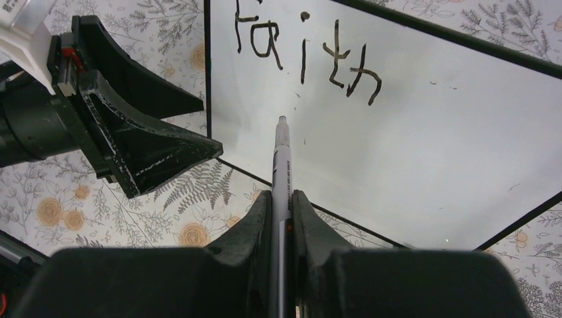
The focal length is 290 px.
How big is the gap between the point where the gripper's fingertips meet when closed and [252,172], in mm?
185

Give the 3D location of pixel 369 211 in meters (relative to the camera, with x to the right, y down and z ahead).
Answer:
(0.089, 0.051, 0.298)

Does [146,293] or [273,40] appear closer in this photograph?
[146,293]

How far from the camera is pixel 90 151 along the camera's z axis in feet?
0.67

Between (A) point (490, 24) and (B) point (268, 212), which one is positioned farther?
(A) point (490, 24)

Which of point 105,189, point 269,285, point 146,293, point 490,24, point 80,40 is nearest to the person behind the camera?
point 146,293

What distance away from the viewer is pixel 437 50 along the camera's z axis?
179 millimetres

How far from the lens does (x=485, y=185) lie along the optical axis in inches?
8.82

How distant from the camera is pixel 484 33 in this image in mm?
333

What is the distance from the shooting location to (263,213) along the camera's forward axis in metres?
0.11

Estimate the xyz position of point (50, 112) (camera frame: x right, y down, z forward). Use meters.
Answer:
(-0.161, -0.034, 0.195)

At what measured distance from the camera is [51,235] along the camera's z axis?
0.39 m

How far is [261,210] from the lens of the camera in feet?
0.37

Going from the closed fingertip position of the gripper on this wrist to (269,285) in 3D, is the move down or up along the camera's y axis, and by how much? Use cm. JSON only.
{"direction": "down", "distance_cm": 2.1}

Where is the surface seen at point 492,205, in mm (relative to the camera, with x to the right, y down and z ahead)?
(170, 35, 232)

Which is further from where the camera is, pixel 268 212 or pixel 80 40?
pixel 80 40

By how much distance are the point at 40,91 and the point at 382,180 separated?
27.4 centimetres

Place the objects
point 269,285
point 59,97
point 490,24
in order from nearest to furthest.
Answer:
point 269,285
point 59,97
point 490,24

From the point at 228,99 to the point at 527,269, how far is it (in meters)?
0.36

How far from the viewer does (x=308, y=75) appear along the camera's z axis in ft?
0.74

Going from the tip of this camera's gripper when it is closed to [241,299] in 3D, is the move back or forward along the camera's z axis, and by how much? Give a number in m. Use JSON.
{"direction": "back", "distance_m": 0.093}

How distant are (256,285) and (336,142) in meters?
0.20

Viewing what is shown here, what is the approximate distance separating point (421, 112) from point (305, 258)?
179mm

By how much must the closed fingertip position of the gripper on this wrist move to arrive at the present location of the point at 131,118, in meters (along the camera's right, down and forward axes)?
(-0.102, -0.048, 0.042)

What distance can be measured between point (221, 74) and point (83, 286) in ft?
0.81

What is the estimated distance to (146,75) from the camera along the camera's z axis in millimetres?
260

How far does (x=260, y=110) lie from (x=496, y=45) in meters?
0.18
